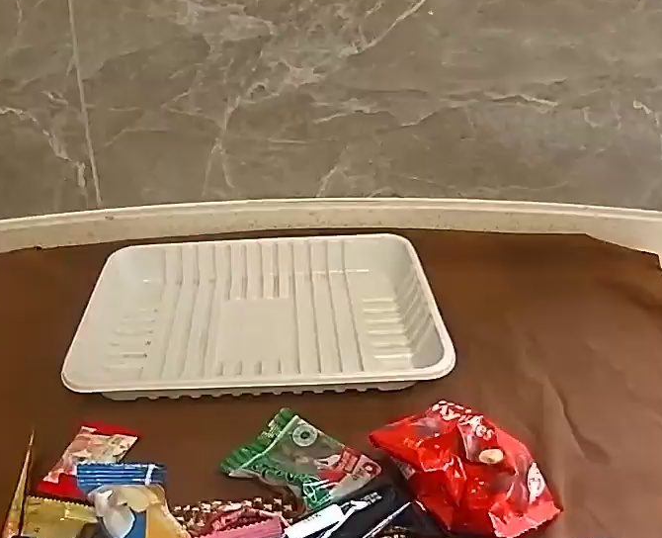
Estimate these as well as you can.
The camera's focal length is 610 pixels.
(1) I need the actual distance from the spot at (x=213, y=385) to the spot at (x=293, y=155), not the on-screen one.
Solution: 0.248 m
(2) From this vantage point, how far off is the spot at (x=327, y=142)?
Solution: 0.562 m
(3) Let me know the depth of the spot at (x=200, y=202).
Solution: 0.581 m
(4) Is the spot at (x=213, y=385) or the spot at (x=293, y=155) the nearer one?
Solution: The spot at (x=213, y=385)
